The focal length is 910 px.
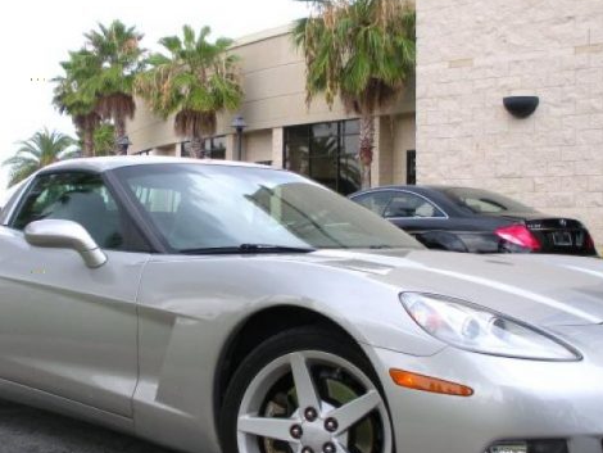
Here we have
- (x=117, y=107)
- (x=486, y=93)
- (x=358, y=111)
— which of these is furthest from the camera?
(x=117, y=107)

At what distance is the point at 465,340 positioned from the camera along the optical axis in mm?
2662

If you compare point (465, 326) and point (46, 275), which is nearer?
point (465, 326)

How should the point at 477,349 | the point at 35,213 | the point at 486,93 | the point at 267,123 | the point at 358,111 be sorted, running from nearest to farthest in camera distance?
the point at 477,349
the point at 35,213
the point at 486,93
the point at 358,111
the point at 267,123

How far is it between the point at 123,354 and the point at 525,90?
1257 cm

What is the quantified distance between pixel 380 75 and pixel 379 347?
2036cm

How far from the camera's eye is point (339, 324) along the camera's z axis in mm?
2806

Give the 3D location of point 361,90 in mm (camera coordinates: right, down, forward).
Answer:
(1503, -3433, 22878)

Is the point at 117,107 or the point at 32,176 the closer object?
the point at 32,176

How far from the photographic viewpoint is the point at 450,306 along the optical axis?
279 cm

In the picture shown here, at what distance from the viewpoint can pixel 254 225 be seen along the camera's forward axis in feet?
12.2

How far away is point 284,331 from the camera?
2.97 metres

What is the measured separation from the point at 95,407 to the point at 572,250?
7218 mm

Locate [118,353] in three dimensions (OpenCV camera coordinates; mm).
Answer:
(-693, 481, 3444)

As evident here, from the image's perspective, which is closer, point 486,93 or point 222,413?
point 222,413

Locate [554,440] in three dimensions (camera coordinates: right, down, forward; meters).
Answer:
(0.70, 0.60, 2.55)

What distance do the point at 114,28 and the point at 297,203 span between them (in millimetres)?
36845

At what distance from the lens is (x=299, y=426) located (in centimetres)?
288

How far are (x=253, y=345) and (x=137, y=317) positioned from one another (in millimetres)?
516

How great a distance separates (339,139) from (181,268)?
23.6 metres

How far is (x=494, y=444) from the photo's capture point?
2.55m

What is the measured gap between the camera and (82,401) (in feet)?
11.8

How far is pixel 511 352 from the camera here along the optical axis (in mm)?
2639
